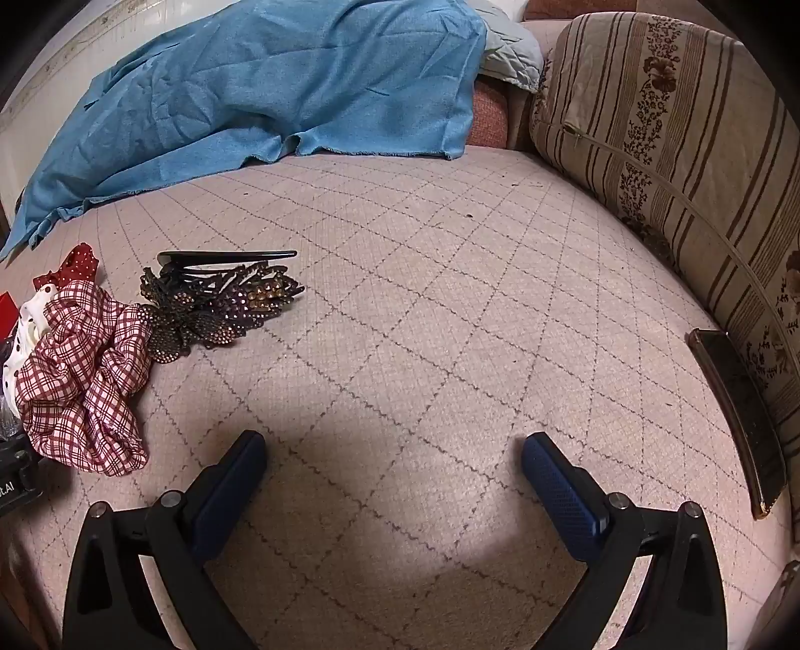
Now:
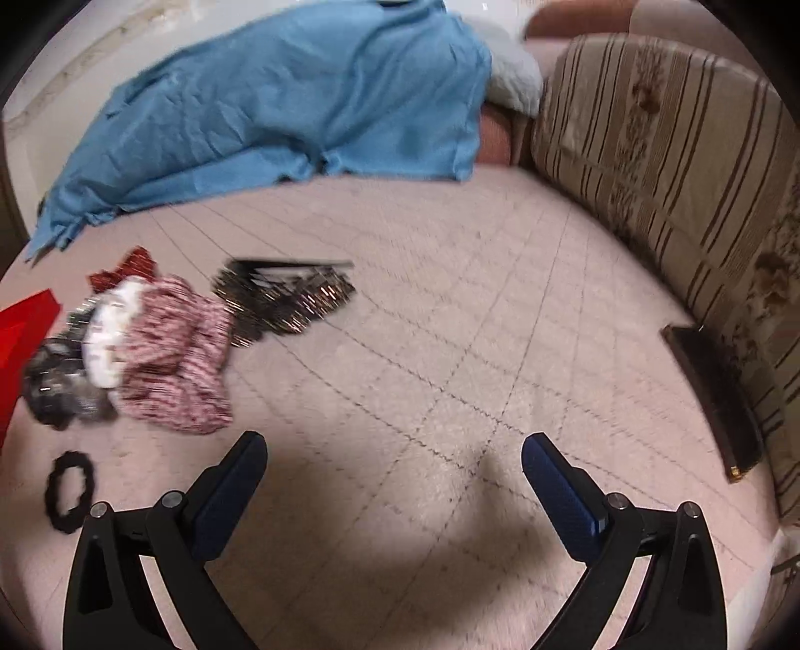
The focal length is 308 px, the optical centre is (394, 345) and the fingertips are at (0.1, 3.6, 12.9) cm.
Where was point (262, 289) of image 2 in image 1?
[180, 292]
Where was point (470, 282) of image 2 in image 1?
[458, 273]
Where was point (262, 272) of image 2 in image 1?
[190, 269]
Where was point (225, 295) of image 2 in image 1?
[152, 297]
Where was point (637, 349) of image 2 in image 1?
[660, 360]
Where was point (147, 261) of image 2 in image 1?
[89, 259]
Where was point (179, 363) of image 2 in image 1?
[82, 391]
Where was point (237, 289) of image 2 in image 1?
[157, 292]
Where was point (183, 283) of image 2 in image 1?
[92, 291]
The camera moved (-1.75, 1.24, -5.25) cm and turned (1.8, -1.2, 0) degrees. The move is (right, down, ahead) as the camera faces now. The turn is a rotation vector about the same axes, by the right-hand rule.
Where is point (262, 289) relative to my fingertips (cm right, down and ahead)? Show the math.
Match in image 1: (180, 292)
Lens distortion: too large to triangulate
Estimated depth ≈ 17.7 cm
Right of the camera ≈ -8.2 cm
Down from the camera ≈ -3.5 cm
From the fingertips = (right, down, depth) - fingertips = (-8.2, -3.5, 17.7) - (0.1, 3.6, 12.9) = (-8.3, -7.1, 4.8) cm
If I closed now, would that point be between the fingertips? no
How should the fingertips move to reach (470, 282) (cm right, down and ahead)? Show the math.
Match in image 1: (458, 273)
Lens distortion: small
With the camera's turn undone = (458, 273) rotated by (-1.8, 1.2, 0) degrees = (464, 283)
Disparity in x = 464 - 470 = -6 px, too small to triangulate
Estimated depth ≈ 23.5 cm
Right of the camera ≈ 6.0 cm
Down from the camera ≈ -5.0 cm
From the fingertips = (right, down, depth) - fingertips = (6.0, -5.0, 23.5) - (0.1, 3.6, 12.9) = (5.9, -8.6, 10.6) cm
If I closed now, would that point be between the fingertips? no
